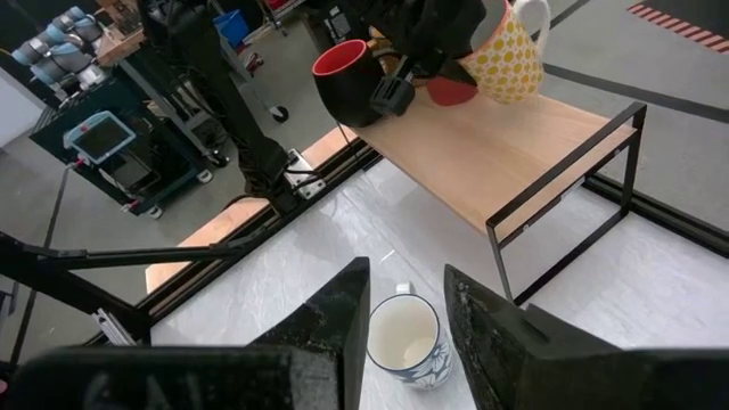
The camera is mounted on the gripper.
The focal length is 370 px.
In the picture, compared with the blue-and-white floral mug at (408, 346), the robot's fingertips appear higher.
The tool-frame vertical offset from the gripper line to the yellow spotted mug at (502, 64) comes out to 2.4 inches up.
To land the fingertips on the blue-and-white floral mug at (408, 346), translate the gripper 1.3 inches to the right, 8.4 inches down and 8.3 inches forward.
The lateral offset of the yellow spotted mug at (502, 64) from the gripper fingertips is 5.6 inches to the right.
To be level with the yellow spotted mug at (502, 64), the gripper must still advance 13.6 inches.
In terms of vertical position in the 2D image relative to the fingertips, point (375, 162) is further up.
